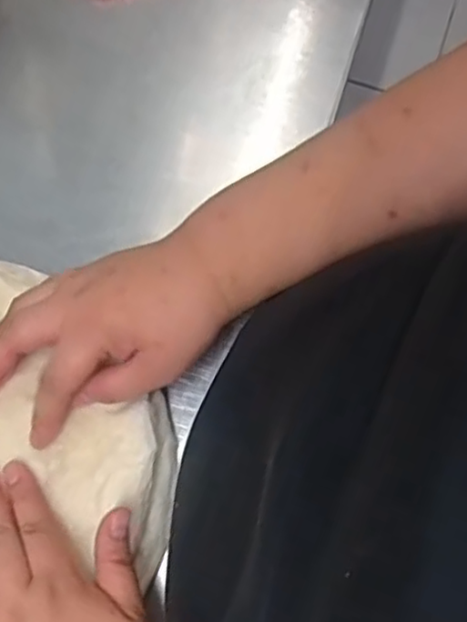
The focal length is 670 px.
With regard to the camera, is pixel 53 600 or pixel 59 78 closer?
pixel 53 600

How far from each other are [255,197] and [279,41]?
0.601 ft

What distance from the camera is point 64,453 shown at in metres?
0.38

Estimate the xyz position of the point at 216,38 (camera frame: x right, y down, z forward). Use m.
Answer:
(-0.013, -0.191, 0.493)

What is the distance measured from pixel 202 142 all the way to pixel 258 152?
0.04 m

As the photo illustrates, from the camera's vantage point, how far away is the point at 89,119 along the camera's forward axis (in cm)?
47.6

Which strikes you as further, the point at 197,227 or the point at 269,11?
the point at 269,11

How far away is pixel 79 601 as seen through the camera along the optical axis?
31.8cm

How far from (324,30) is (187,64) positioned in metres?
0.10

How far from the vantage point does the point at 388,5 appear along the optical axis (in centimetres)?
163.7

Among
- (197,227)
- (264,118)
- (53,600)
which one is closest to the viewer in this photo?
(53,600)

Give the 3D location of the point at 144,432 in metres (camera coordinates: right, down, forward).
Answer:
(-0.051, 0.069, 0.376)

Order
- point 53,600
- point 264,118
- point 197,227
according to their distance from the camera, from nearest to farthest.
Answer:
1. point 53,600
2. point 197,227
3. point 264,118

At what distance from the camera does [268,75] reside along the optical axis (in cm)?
48.9

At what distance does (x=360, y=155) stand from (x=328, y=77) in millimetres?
161

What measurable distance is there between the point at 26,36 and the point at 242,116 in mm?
163

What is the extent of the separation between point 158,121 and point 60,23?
0.326 feet

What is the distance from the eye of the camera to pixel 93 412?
0.39 meters

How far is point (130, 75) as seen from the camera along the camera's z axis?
1.577 ft

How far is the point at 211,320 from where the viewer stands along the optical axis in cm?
36.7

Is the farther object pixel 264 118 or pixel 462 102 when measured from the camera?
pixel 264 118

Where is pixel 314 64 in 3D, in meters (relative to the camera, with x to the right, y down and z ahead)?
(0.055, -0.171, 0.488)

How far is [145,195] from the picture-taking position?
0.47 m
